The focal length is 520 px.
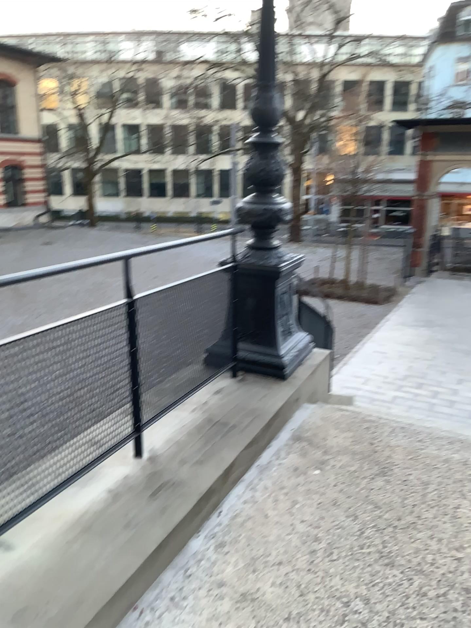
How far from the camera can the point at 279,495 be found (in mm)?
2529

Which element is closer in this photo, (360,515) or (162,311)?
(360,515)

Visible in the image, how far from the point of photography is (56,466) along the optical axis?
2076 mm

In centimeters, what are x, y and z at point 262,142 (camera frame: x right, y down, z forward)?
(18, -106, 334)

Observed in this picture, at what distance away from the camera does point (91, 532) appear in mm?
2045

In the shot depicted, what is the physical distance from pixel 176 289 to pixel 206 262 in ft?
1.12

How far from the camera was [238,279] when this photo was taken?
352cm

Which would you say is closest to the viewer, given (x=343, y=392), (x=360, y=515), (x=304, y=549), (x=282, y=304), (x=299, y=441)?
(x=304, y=549)

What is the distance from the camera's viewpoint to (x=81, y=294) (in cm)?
212

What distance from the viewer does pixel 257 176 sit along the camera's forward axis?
3.40 meters

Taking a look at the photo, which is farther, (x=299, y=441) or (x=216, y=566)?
(x=299, y=441)

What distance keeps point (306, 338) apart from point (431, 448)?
134cm

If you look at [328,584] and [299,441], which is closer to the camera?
[328,584]

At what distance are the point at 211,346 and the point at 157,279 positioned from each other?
74 centimetres

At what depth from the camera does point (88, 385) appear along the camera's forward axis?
2.20 m

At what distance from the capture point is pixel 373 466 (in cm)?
277

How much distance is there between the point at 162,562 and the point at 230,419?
3.34 feet

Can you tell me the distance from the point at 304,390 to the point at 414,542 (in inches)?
63.4

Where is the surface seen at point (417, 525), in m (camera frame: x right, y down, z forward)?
(0.81, 0.97, 2.31)

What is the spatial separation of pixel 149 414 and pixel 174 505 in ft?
1.92

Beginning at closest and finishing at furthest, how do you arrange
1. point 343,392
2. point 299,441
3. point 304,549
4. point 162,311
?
point 304,549
point 162,311
point 299,441
point 343,392

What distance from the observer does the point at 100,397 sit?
2.28 m

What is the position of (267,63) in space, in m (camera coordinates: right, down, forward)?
(0.21, -1.55, 3.31)
